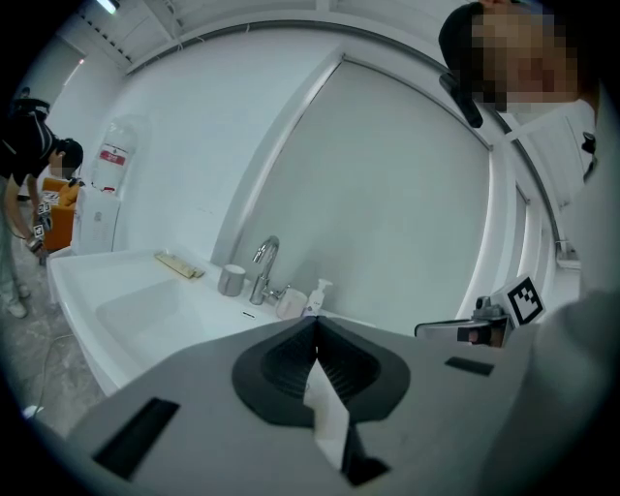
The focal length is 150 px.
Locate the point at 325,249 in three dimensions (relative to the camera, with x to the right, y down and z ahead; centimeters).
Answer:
(5.8, 1.8, 69.9)

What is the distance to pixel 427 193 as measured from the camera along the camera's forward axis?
71.6 cm

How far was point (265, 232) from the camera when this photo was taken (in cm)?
69.3

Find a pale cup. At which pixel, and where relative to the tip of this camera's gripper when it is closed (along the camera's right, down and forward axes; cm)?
(290, 302), offset (-8.2, 13.2, 34.2)

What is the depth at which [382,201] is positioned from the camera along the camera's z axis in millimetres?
707

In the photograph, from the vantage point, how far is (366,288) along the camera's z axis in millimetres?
703

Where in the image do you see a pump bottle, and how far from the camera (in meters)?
(317, 294), 0.502 meters

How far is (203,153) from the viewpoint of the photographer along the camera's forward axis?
532 millimetres

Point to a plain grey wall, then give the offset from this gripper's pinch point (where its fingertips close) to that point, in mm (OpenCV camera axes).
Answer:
[387,193], offset (394, -335, 598)

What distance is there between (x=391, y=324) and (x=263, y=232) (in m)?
0.85

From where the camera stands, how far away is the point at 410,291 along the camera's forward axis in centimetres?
70.9

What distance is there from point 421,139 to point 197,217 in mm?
1383

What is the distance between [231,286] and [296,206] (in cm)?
45.8

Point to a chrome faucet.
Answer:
(263, 267)

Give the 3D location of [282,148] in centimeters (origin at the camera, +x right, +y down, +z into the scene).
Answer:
(-16.5, -52.5, 69.6)

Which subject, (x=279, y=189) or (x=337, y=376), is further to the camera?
(x=279, y=189)

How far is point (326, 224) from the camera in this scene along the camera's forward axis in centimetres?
70.0

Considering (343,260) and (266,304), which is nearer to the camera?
(266,304)

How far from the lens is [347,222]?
702 mm

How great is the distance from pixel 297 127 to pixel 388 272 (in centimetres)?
95.1

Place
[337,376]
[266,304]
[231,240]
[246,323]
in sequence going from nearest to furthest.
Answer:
[337,376] → [246,323] → [266,304] → [231,240]

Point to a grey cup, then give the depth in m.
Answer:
(232, 280), 0.444 m
